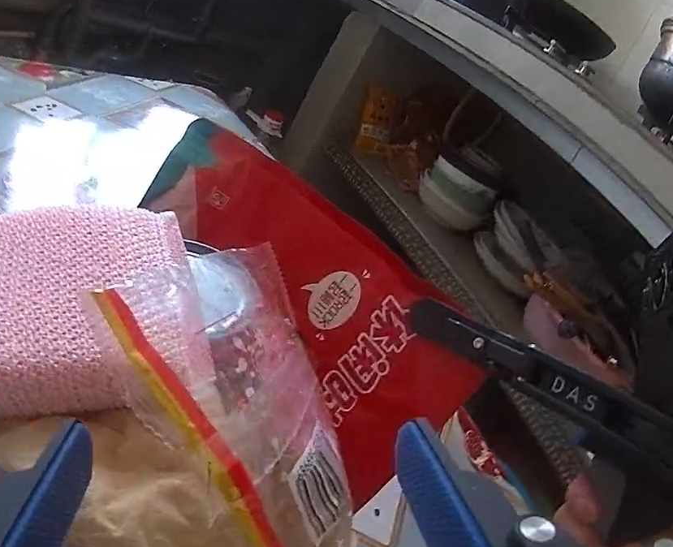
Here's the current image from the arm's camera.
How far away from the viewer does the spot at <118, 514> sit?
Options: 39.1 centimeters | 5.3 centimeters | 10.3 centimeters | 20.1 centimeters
10.3 centimeters
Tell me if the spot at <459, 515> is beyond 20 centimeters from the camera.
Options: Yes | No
No
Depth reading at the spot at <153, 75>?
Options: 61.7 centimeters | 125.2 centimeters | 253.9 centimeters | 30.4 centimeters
125.2 centimeters
